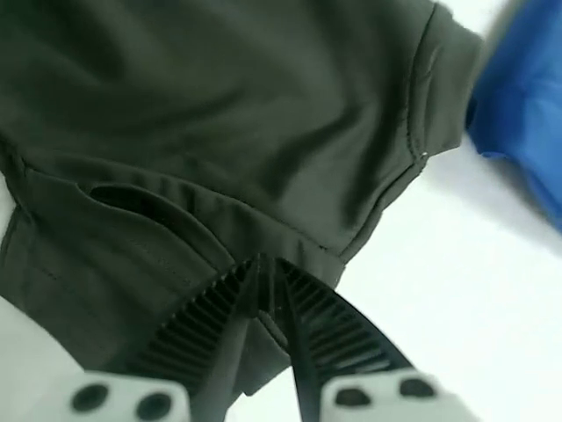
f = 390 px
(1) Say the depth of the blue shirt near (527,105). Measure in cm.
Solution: Around 16.3 cm.
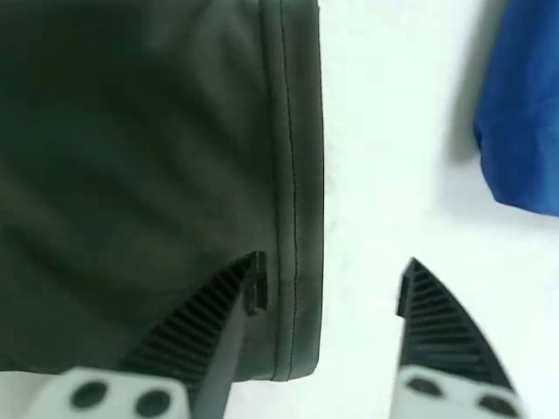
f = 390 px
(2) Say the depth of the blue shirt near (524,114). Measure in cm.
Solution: Around 12.8 cm.
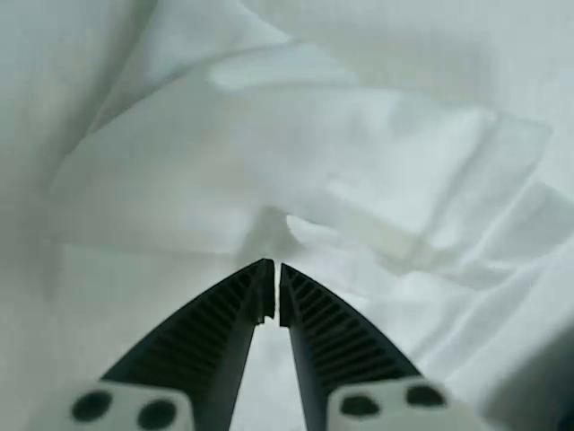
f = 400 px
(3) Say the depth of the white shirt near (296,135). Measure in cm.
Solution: Around 17.1 cm.
